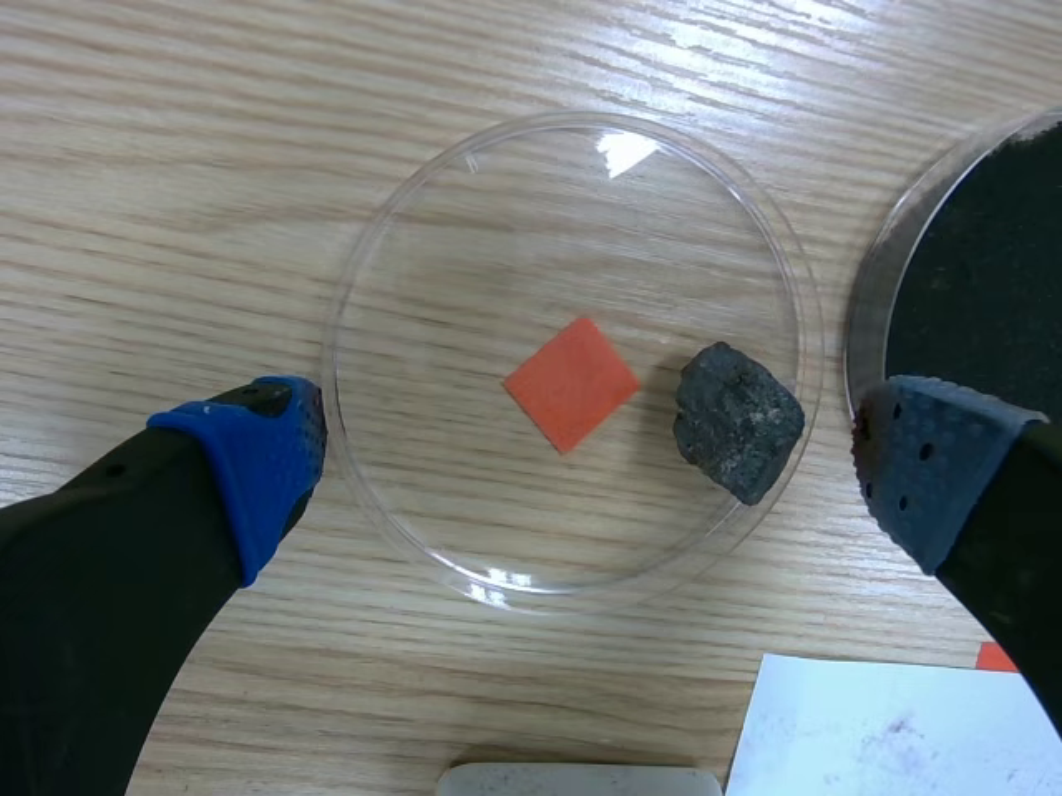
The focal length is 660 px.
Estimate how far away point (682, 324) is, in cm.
13.1
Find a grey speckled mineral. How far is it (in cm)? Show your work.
Location: (739, 423)
Edges: (680, 381), (787, 460)
Size in the image = √((787 - 680)² + (460 - 381)²) = 133 px
True size ≈ 2.5 cm
Distance = focal length · true size / size in the image = 660 · 2.5 / 133 = 12.4 cm
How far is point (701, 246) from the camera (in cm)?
12.8
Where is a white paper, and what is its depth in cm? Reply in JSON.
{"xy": [838, 728], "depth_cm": 16.1}
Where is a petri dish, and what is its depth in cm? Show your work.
Location: (555, 219)
Edges: (573, 113), (573, 611)
Size in the image = 611 - 113 = 498 px
True size ≈ 10.1 cm
Distance = focal length · true size / size in the image = 660 · 10.1 / 498 = 13.4 cm
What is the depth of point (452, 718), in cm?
14.3
